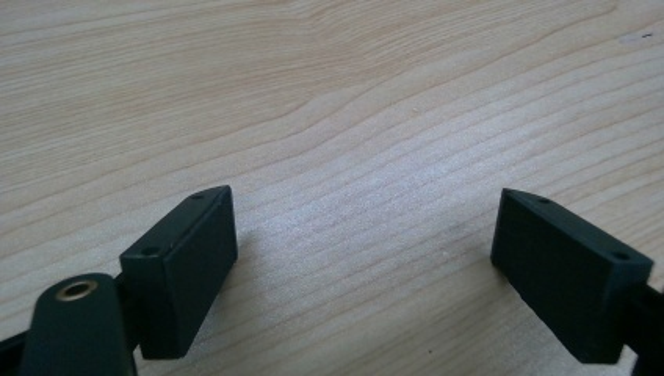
Question: Of point x=235, y=169 and point x=533, y=14, which has the smaller depth?
Answer: point x=235, y=169

Question: Looking at this photo, is point x=282, y=108 or point x=312, y=235 farther from where the picture was taken?
Answer: point x=282, y=108

Question: Find the distance between point x=80, y=112 and point x=226, y=124. Use cm.
Answer: 5.9

Question: Estimate the camera's range to point x=80, y=112. Use cm.
Answer: 13.2

Question: Point x=317, y=157 is how far from the camera in cm?
Answer: 12.3

Question: How far away from the viewer does point x=226, y=124 sit in cm?
Answer: 13.0

